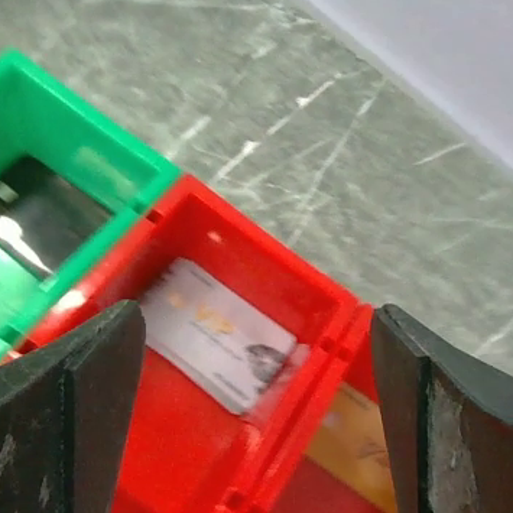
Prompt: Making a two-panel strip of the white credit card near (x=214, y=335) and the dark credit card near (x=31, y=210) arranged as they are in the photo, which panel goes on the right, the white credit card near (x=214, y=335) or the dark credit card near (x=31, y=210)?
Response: the white credit card

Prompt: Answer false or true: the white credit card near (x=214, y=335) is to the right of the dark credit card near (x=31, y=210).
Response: true

